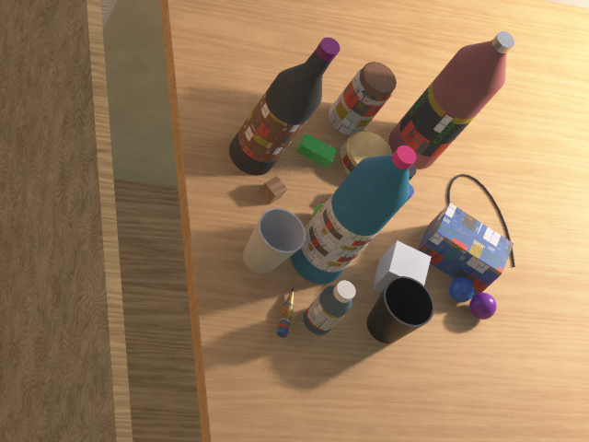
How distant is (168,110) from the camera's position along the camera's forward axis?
3164 millimetres

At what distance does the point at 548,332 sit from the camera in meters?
2.595

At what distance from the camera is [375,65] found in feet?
8.362

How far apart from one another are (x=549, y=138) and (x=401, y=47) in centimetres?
30.6

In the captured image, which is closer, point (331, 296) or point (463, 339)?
point (331, 296)

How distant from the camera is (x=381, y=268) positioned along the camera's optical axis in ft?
8.188

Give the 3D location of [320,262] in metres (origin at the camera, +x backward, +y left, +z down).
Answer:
(-2.409, -0.039, 0.063)

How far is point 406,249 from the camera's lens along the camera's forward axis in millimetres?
2482

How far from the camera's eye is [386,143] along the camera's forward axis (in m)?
2.607

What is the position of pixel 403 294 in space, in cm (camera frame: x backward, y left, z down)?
(-244.8, -16.6, 11.1)

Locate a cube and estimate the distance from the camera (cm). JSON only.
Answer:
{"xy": [401, 265], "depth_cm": 246.2}

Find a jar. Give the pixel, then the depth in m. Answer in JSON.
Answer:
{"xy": [363, 98], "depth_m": 2.542}

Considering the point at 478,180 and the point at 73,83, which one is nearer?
the point at 73,83

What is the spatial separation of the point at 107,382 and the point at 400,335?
610 millimetres

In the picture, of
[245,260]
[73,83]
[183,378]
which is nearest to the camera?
[73,83]

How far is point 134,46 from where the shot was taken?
116.64 inches

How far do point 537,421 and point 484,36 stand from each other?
74.5cm

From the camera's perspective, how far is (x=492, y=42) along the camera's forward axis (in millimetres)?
2437

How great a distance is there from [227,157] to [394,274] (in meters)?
0.319
